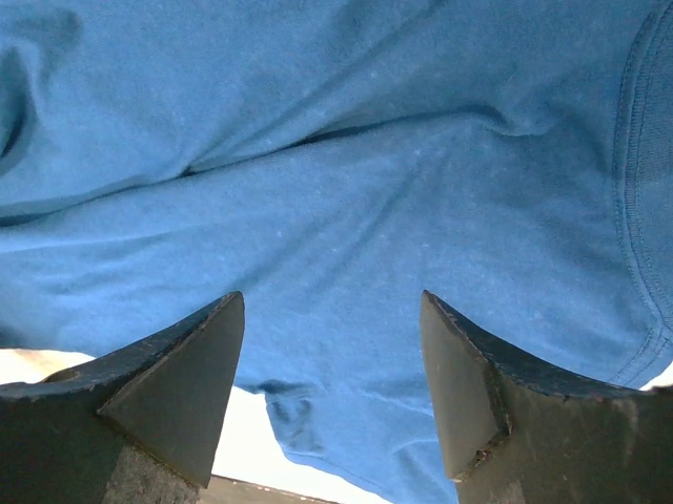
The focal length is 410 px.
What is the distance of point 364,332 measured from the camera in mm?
257

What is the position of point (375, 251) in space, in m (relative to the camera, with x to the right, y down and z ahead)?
(0.016, 0.001, 0.214)

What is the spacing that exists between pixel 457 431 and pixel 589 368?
0.15 m

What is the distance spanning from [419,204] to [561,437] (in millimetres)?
144

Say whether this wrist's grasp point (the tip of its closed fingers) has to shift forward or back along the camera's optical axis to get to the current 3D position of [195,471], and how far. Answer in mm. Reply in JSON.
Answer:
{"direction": "back", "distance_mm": 48}

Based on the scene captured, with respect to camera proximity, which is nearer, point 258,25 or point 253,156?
point 258,25

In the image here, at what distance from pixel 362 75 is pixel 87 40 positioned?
13.5 cm

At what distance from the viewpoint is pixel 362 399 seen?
30.5cm

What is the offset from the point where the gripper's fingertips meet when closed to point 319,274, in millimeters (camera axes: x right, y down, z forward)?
(-10, -4, 89)

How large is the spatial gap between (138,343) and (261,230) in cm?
14.0

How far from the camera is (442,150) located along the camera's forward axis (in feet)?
0.55

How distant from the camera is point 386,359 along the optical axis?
0.873ft

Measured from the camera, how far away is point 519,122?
15.2 cm

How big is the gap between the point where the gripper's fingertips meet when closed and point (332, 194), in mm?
68

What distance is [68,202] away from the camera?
0.28 m

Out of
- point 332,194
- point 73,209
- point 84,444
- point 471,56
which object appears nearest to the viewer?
point 84,444

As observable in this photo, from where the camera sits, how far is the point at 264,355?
31.2 centimetres

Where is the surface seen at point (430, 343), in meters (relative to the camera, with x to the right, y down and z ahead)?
(0.026, 0.029, 0.127)

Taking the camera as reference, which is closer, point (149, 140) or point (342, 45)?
point (342, 45)

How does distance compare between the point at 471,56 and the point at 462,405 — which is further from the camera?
the point at 471,56

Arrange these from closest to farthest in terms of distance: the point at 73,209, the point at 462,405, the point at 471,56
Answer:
the point at 462,405 < the point at 471,56 < the point at 73,209

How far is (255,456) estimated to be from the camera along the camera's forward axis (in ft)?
1.47

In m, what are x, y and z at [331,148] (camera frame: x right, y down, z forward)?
(-0.006, -0.045, 0.185)

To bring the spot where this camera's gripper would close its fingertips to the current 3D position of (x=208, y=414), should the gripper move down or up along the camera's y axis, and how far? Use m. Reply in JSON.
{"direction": "down", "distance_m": 0.026}

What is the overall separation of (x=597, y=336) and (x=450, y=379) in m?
0.14

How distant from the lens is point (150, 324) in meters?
0.34

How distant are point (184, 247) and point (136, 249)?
1.80 inches
